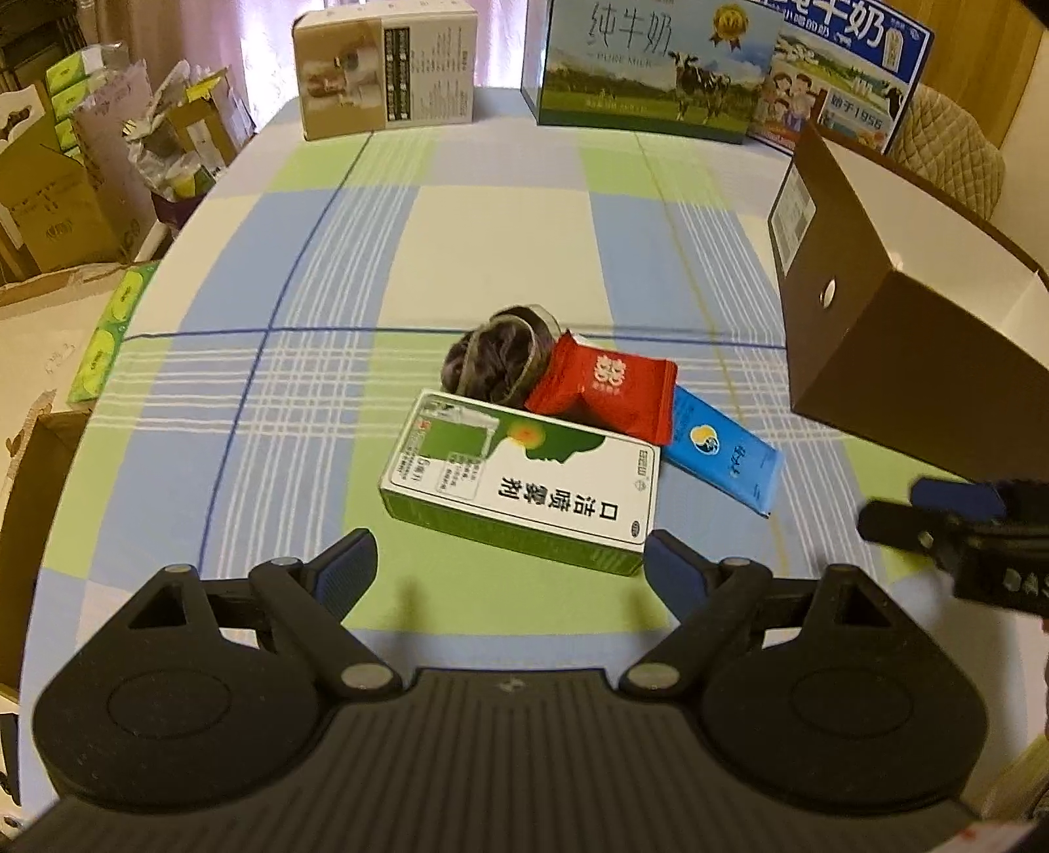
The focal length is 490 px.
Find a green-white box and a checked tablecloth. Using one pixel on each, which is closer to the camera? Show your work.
Green-white box: pixel (524, 478), depth ≈ 20.4 cm
Checked tablecloth: pixel (458, 237), depth ≈ 34.3 cm
Comparison: 20.4 < 34.3
Closer: green-white box
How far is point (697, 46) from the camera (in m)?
0.394
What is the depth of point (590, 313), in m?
0.307
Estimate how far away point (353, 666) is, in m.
0.062
